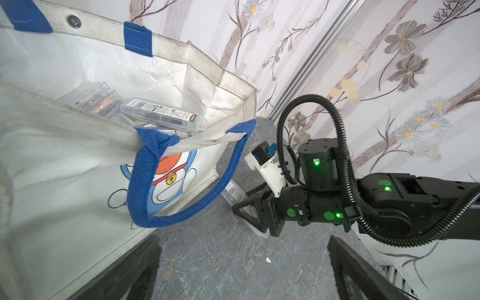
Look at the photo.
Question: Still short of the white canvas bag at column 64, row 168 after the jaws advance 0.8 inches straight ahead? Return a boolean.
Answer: true

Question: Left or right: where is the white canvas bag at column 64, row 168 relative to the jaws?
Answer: left

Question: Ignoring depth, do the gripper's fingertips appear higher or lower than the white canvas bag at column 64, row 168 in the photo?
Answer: lower

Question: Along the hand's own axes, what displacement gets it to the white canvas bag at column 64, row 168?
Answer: left: 4.9 inches, up: 0.9 inches, forward: 1.4 inches

